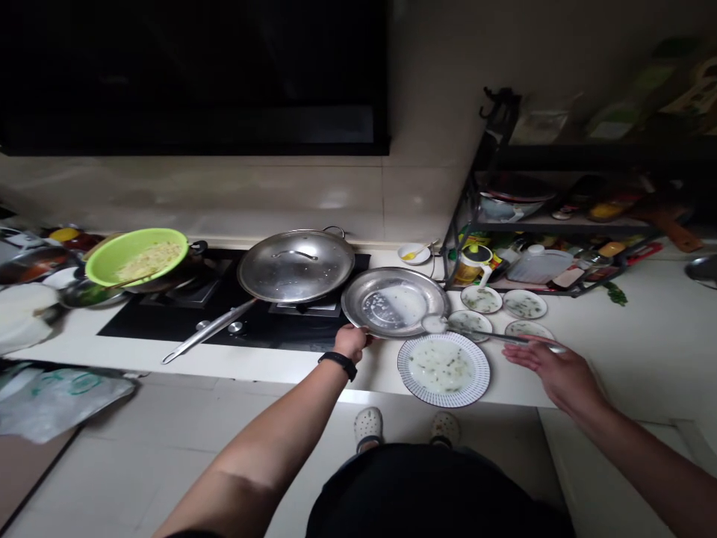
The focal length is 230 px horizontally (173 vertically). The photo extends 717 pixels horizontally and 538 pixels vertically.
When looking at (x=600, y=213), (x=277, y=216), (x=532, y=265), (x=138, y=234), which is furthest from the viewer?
(x=277, y=216)

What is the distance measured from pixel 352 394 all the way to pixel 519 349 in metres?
1.204

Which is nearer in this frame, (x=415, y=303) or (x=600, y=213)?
(x=600, y=213)

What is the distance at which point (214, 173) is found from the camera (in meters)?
0.991

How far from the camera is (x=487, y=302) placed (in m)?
0.637

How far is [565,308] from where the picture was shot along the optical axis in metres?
0.643

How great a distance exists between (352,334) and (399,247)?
0.445m

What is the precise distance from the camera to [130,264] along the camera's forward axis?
2.586ft

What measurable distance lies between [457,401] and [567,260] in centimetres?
55.5

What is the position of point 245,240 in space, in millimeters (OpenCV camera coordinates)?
(-487, -163, 1052)

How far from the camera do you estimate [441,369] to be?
525mm

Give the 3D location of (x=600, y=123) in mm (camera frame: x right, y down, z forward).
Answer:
(407, -321, 348)

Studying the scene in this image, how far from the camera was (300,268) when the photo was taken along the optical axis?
0.632 m

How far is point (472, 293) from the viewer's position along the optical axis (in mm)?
658

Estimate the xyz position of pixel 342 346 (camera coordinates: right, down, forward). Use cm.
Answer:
(-2.8, 19.9, 45.2)

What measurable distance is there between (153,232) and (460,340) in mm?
979

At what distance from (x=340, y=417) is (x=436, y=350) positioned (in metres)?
1.061

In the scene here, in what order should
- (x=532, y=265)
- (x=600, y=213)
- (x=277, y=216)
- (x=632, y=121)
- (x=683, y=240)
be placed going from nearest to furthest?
(x=632, y=121) → (x=683, y=240) → (x=600, y=213) → (x=532, y=265) → (x=277, y=216)

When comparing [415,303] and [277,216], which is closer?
[415,303]

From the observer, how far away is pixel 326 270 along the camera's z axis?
0.623 metres

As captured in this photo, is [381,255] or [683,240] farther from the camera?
[381,255]

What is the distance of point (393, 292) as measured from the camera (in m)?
0.729

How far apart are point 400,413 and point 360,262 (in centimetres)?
106.1
